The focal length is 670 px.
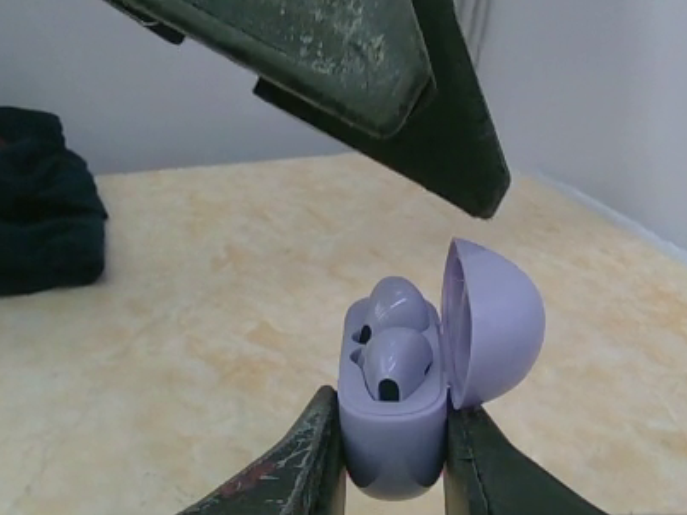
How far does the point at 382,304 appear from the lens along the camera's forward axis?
144 mm

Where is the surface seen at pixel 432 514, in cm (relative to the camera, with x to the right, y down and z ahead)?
(4.9, 14.4, 36.2)

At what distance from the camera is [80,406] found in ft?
1.376

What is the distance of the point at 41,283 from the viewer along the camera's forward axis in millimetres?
525

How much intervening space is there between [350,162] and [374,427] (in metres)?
0.736

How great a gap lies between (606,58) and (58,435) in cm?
68.0

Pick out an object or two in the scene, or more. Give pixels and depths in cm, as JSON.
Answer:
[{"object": "charging case", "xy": [394, 427], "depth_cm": 11.3}]

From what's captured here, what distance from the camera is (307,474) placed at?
0.310ft

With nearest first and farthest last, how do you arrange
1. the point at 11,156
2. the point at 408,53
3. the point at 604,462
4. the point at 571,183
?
the point at 408,53, the point at 604,462, the point at 11,156, the point at 571,183

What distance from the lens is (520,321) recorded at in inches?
4.59

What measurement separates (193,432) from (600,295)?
1.284 ft

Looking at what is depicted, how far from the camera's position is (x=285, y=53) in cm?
9.9

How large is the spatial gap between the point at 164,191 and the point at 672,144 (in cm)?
53.9

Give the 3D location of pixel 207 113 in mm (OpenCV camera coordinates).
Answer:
(-156, -166, 815)

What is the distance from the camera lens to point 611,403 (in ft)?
1.515

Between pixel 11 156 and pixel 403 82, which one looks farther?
pixel 11 156

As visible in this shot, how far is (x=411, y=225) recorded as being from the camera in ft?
2.279

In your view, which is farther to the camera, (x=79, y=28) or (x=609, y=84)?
(x=609, y=84)
